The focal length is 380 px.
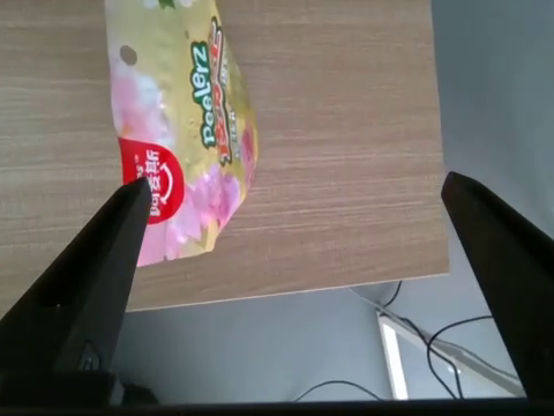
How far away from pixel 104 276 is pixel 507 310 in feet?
0.320

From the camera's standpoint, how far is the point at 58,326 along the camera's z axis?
6.9cm

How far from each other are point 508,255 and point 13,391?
106 mm

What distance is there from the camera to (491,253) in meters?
0.101

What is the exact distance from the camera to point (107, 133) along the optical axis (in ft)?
1.052

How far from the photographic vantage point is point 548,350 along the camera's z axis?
81 mm

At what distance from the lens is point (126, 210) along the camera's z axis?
10.3cm

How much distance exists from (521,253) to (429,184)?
1.020 feet

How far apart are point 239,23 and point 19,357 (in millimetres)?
330

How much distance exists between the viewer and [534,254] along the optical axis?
0.287 feet

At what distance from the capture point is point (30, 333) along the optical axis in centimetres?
6.7

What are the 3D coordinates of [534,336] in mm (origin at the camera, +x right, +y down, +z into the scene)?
(57, 29, 85)

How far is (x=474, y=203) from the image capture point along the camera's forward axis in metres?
0.109

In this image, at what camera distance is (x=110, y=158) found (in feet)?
1.058

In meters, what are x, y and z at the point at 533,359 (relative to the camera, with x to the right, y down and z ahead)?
(0.057, 0.034, 0.085)

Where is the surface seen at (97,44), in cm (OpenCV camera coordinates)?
(-15.3, -13.9, 31.3)
